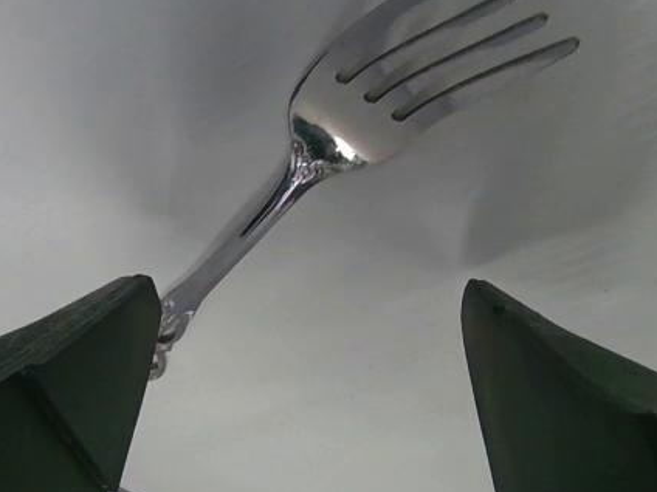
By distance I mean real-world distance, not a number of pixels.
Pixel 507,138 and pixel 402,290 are 6 centimetres apart.
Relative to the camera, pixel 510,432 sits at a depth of 11 centimetres.
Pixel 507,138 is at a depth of 13 centimetres.
